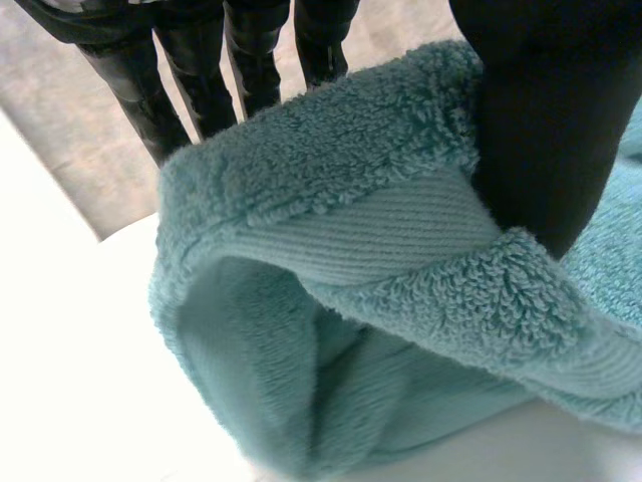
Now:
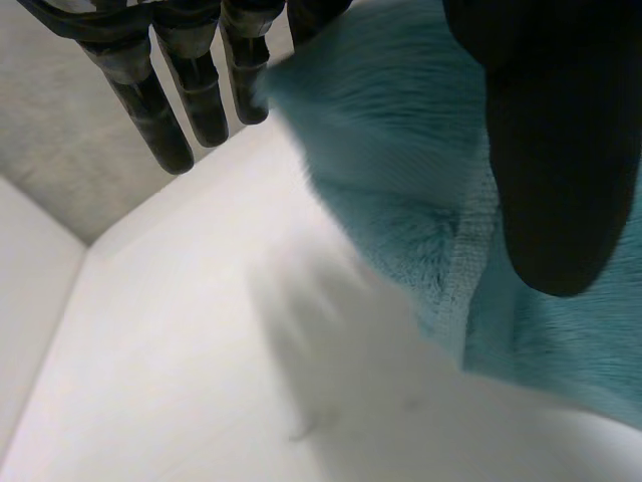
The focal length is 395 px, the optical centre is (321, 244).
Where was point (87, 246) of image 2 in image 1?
[101, 239]
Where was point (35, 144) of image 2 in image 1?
[77, 139]
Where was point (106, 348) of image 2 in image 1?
[66, 342]
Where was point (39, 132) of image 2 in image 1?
[83, 130]
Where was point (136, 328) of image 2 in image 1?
[97, 329]
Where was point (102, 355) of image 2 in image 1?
[60, 348]
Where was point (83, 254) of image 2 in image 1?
[93, 246]
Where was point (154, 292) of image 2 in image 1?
[127, 299]
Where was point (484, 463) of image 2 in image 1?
out of view
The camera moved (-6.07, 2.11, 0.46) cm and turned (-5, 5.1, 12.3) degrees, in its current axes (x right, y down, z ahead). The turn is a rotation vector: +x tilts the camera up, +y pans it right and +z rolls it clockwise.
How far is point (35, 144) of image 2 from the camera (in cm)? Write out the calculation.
In image 1: (77, 139)
Lens distortion: small
With the camera's turn undone = (77, 139) rotated by (5, -5.1, -12.3) degrees = (-3, 157)
Parallax in x = -3 - 35 = -38 px
Pixels from centre = -3 - 321 = -324 px
Depth = (focal length × move right - pixels from centre × move ahead) / parallax = (395 × (-6.07) - (-324) × 0.46) / (-38) = (-2397.65 - (-149.04)) / (-38) = -2248.61 / (-38) = 59.2 cm
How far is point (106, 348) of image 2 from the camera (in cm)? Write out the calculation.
In image 1: (66, 342)
Lens distortion: small
With the camera's turn undone = (66, 342) rotated by (5, -5.1, -12.3) degrees = (45, 369)
Parallax in x = 45 - 106 = -61 px
Pixels from centre = 45 - 321 = -276 px
Depth = (focal length × move right - pixels from centre × move ahead) / parallax = (395 × (-6.07) - (-276) × 0.46) / (-61) = (-2397.65 - (-126.96)) / (-61) = -2270.69 / (-61) = 37.2 cm
